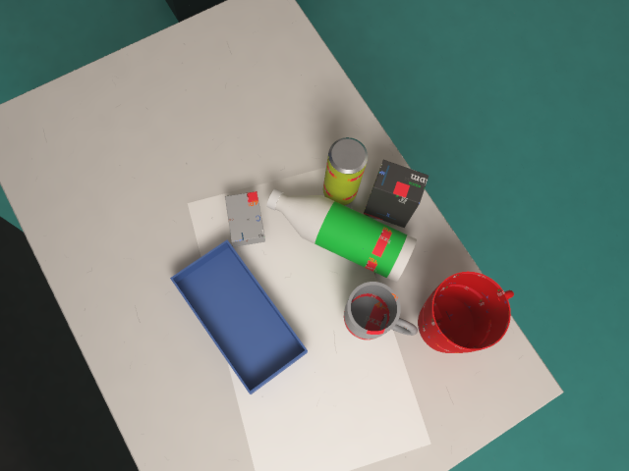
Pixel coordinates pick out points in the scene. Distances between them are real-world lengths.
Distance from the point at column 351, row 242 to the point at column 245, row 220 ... 16.1 centimetres
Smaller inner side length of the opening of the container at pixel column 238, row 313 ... 9.1 centimetres
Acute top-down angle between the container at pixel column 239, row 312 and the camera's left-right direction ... 54°
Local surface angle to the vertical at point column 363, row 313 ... 90°
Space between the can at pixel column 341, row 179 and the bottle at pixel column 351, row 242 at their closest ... 0.8 centimetres
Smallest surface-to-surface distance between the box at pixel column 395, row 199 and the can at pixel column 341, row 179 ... 1.9 centimetres
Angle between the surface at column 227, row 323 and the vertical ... 90°
